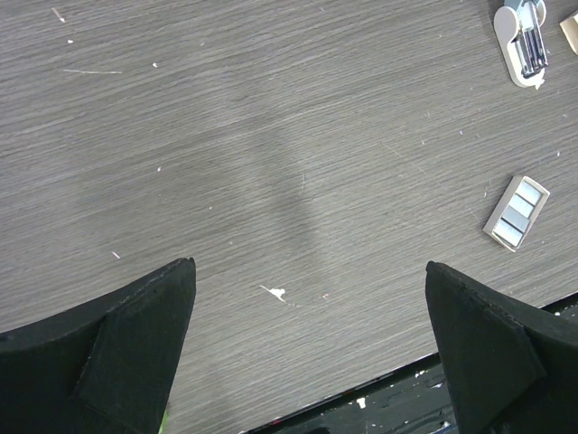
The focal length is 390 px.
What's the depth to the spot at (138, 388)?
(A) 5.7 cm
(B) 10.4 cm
B
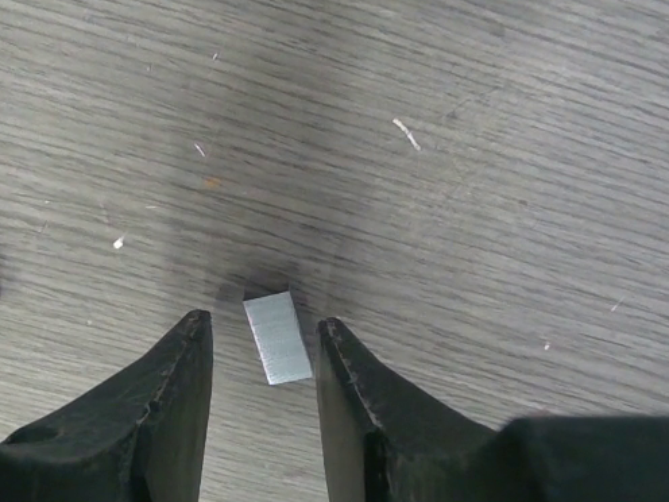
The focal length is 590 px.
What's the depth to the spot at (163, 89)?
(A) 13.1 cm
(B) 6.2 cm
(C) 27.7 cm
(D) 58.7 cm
A
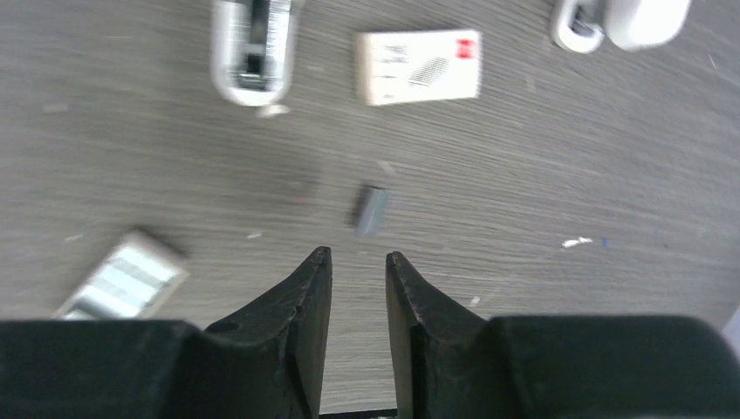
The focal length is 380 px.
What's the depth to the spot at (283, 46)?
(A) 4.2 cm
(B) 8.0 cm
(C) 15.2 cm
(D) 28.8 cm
C
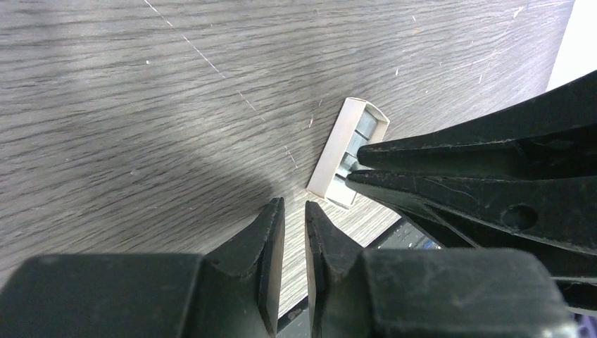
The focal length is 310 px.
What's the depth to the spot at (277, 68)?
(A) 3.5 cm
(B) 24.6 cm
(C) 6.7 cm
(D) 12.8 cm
D
